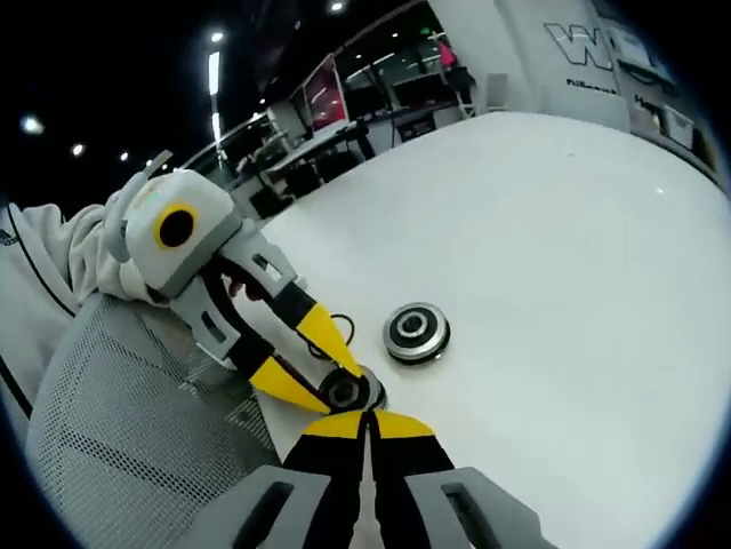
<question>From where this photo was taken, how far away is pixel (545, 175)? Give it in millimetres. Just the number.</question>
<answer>236</answer>
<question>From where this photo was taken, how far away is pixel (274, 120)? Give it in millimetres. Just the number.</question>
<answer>3330</answer>
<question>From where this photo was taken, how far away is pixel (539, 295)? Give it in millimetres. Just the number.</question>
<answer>142</answer>
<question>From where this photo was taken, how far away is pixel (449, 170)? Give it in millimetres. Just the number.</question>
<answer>335</answer>
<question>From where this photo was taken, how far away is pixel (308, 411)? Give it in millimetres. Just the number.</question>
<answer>155</answer>
